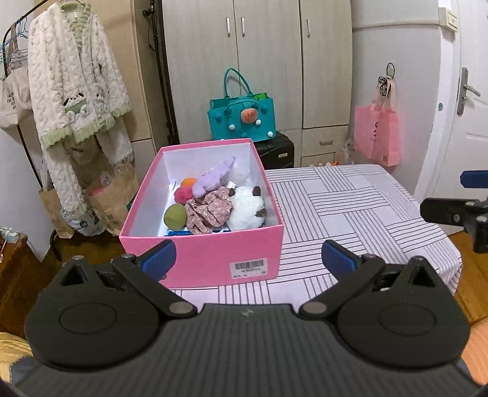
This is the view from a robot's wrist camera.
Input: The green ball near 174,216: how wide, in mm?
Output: Somewhere near 40 millimetres.
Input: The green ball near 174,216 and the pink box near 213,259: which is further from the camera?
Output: The green ball is further.
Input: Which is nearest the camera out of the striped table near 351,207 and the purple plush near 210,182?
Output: The purple plush is closer.
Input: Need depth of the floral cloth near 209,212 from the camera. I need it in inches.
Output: Looks like 14.1 inches.
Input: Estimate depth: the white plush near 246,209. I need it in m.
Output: 0.359 metres or so.
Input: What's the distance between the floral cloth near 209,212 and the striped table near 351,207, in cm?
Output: About 28.5 centimetres, straight-line.
